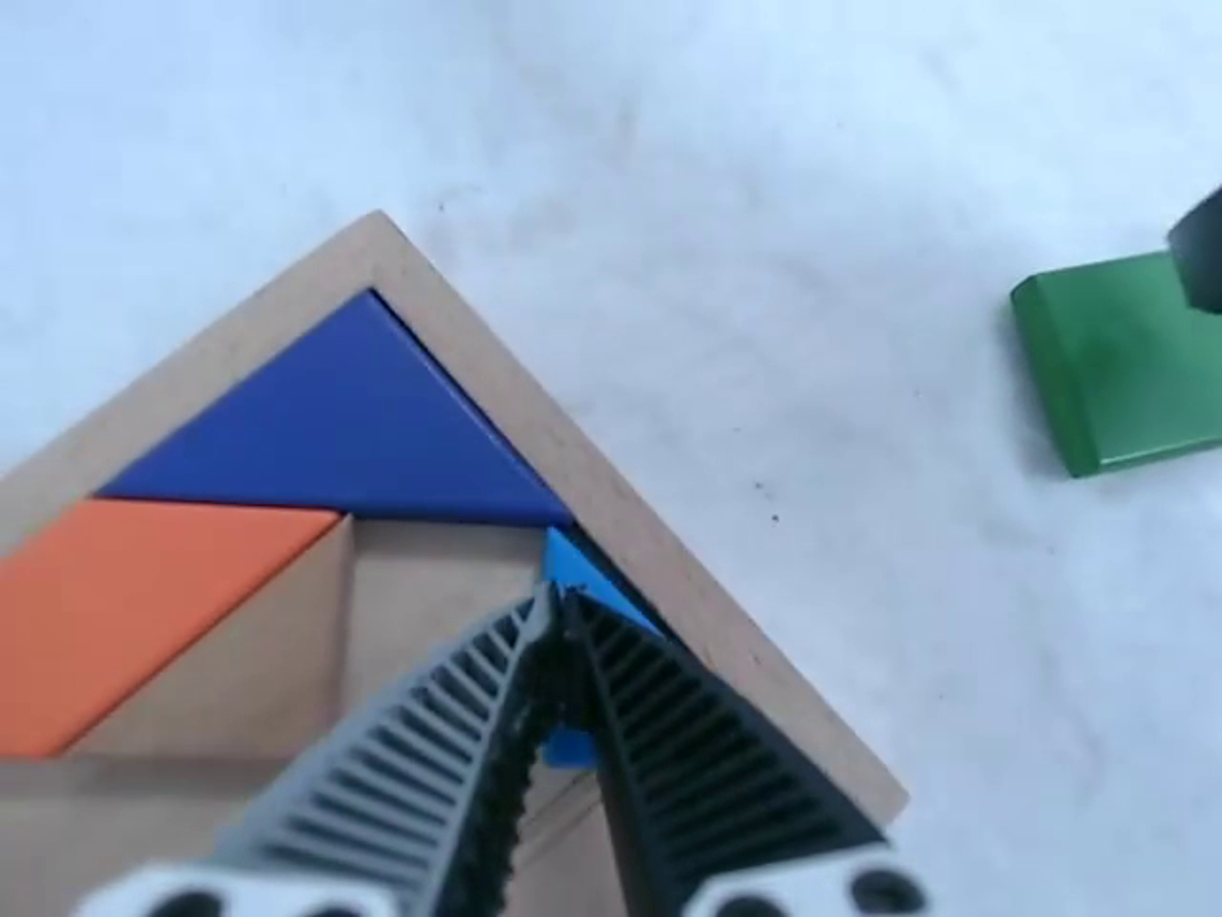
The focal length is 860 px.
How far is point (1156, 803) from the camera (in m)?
0.136
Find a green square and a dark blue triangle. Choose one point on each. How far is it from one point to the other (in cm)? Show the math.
Green square: at (1127, 362), depth ≈ 14.2 cm
Dark blue triangle: at (354, 425), depth ≈ 12.4 cm
Offset across the image ≈ 12.2 cm
Depth offset = 14.2 − 12.4 = 1.8 cm
Distance = √(offset across the image² + depth offset²) = √(12.2² + 1.8²) = 12.3 cm
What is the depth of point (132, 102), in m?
0.141
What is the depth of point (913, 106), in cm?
15.8
